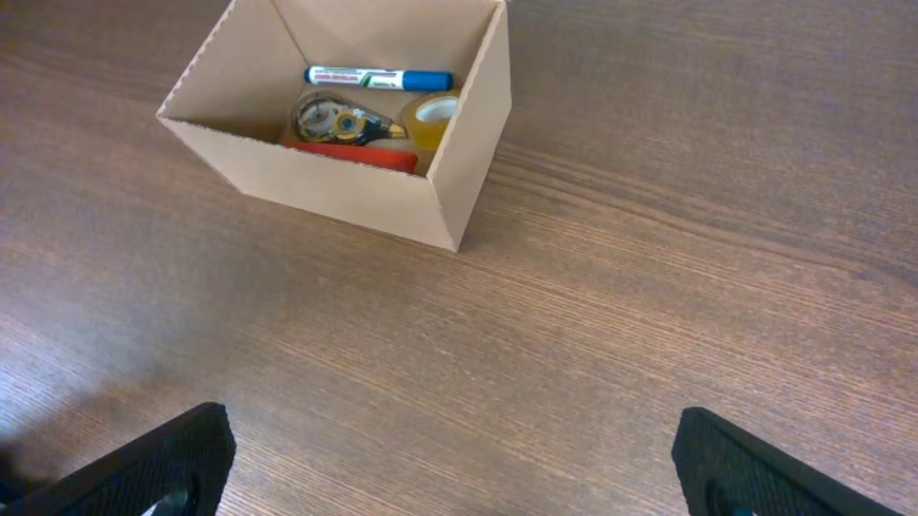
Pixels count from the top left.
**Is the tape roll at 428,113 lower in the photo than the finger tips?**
No.

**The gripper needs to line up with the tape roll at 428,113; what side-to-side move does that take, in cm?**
It comes to 2.3 cm to the left.

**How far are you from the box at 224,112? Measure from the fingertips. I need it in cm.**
The fingertips are 32.5 cm from the box at 224,112.

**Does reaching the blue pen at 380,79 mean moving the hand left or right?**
The blue pen at 380,79? left.

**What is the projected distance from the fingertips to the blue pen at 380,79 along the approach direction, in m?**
0.326 m in the pointing direction.

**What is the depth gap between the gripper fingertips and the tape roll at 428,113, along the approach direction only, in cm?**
About 30.3 cm along the axis.

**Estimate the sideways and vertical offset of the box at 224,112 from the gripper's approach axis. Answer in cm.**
Aligning the claw with the box at 224,112 in gripper coordinates takes 16.9 cm to the left and 2.7 cm up.

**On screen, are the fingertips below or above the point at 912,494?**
The fingertips appear above the point at 912,494 in the shot.

